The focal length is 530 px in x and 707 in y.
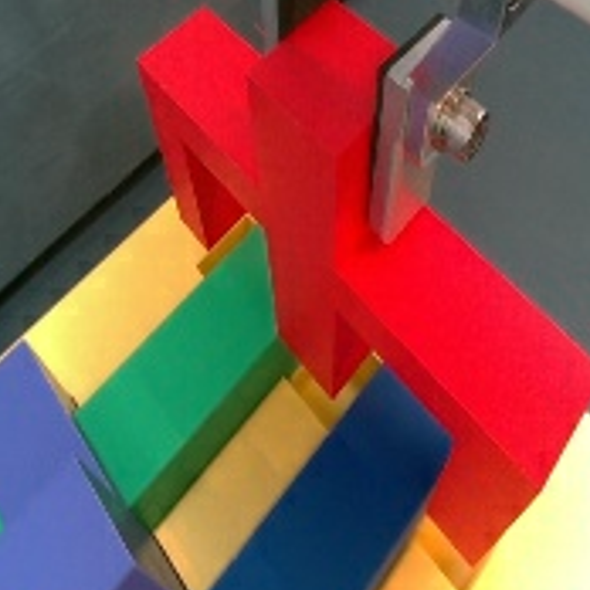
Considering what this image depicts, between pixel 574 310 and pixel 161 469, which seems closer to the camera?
pixel 161 469

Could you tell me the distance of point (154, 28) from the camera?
0.345m

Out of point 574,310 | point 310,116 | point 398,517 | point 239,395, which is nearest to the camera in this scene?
point 310,116

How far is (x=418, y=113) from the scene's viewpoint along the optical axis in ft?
0.342

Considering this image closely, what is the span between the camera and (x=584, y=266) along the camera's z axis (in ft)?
1.011

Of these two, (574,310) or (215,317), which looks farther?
(574,310)

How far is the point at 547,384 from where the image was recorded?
0.124 m

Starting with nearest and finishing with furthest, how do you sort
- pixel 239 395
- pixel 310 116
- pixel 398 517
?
pixel 310 116 < pixel 398 517 < pixel 239 395

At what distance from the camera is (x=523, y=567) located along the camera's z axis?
7.70 inches

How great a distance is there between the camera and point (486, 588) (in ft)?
0.635

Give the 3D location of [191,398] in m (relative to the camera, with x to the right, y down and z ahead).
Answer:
(-0.038, 0.029, 0.202)

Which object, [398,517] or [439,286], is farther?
[398,517]

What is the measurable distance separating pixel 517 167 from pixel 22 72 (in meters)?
0.310

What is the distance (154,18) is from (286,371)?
0.704ft

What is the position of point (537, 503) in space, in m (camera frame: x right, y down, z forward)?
(0.094, 0.061, 0.205)

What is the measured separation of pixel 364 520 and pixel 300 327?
53mm

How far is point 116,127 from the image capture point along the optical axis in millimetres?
340

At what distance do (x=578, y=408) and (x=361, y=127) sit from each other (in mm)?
70

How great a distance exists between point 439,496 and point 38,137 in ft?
0.910

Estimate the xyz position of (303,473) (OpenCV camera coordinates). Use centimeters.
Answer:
(0.3, 4.6, 18.6)

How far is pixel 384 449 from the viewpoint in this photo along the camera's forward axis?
18.8 centimetres

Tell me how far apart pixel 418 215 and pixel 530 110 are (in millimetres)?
265

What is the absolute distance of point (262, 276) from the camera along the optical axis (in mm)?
222
